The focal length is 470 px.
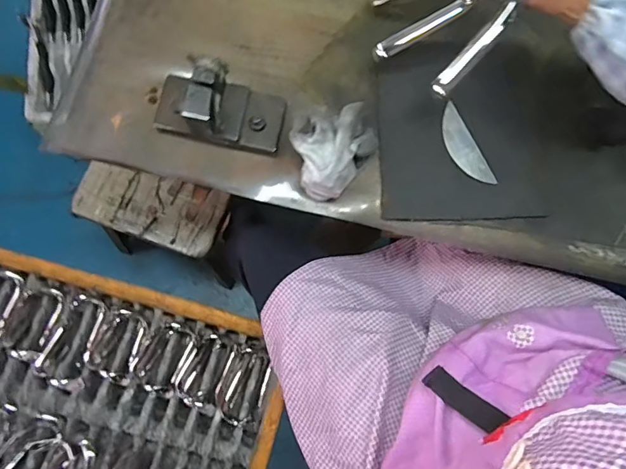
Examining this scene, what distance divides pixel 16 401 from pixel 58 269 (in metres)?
0.20

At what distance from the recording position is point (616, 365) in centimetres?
40.5

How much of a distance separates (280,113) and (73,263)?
1.03m

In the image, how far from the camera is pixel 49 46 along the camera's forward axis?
1132 mm

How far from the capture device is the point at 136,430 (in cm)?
69.4

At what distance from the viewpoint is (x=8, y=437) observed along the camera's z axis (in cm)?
69.4

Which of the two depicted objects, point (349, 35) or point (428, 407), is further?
point (349, 35)

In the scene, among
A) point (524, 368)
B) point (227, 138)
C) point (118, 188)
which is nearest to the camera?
point (524, 368)

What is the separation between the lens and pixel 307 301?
0.60 m

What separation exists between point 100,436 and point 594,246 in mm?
716

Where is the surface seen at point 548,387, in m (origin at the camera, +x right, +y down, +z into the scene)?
(0.201, 0.131, 0.401)

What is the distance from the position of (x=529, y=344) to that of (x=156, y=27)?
1.723 ft

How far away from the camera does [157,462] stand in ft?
2.31

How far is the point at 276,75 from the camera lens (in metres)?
0.53

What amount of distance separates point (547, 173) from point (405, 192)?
164 mm

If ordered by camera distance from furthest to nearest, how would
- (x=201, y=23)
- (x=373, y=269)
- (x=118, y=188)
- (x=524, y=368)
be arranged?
(x=118, y=188) → (x=373, y=269) → (x=201, y=23) → (x=524, y=368)

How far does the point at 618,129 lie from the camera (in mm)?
494

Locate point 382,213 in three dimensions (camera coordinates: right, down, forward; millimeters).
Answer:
(76, -23, 515)

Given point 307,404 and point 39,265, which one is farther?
point 39,265

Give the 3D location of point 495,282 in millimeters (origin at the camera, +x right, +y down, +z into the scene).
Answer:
(233, 62, 600)

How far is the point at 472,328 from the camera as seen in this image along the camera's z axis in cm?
49.4

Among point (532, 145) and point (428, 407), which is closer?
point (428, 407)

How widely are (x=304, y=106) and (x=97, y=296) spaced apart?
456 millimetres
